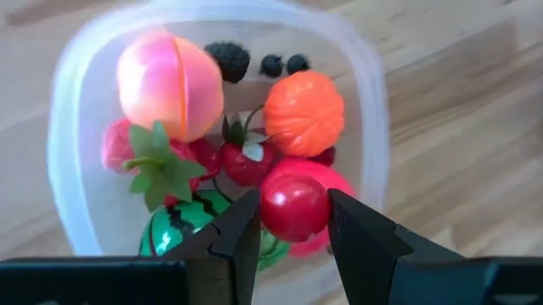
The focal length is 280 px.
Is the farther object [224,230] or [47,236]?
[47,236]

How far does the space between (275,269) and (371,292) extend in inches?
6.21

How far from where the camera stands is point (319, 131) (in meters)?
0.15

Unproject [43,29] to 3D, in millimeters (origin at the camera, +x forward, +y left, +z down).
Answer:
(145, 123, -67)

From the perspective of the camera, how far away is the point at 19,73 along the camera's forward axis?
0.14m

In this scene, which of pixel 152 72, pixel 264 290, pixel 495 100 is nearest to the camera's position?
pixel 152 72

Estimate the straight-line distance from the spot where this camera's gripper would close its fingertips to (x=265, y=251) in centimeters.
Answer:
4.6

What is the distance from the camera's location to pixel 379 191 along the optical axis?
235mm

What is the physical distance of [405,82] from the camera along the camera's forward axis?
0.23 m

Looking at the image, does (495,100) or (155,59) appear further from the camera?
(495,100)

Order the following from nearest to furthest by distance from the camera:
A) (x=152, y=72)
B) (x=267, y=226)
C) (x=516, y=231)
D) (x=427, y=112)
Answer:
(x=267, y=226) → (x=152, y=72) → (x=427, y=112) → (x=516, y=231)

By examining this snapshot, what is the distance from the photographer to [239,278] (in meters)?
0.07

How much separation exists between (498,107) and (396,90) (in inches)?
4.85

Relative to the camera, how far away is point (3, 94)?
0.14 metres

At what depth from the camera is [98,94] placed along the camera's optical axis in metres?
0.16

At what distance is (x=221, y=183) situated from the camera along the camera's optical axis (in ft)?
0.56

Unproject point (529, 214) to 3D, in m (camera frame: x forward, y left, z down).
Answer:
(0.310, -0.291, 0.068)

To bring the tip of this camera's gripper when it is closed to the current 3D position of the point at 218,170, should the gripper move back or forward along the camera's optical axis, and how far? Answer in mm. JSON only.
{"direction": "forward", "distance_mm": 45}

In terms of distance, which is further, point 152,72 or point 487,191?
point 487,191

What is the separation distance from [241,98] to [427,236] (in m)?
0.22

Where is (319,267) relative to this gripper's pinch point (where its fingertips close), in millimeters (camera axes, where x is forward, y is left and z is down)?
(120, -28, 75)

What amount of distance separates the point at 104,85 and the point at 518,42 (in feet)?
1.15

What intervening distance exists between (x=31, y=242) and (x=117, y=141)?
0.10 metres

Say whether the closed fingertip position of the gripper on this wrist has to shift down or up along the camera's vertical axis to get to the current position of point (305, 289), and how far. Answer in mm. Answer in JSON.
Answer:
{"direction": "down", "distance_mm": 93}

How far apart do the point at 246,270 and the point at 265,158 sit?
8.1cm

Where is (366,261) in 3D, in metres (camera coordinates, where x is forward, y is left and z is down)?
(0.072, -0.024, 0.028)

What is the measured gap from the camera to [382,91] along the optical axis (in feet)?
0.72
